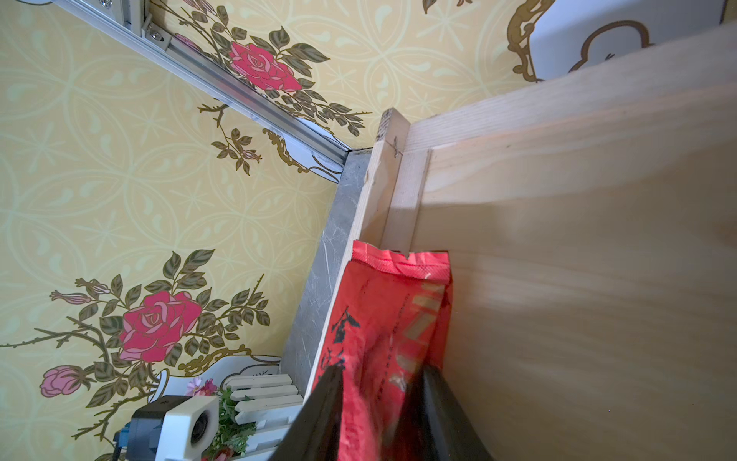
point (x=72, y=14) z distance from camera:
14.8 in
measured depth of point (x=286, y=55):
15.1 in
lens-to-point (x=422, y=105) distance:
15.1 in
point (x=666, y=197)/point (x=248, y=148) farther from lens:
Point (x=248, y=148)
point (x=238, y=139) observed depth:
21.1 in
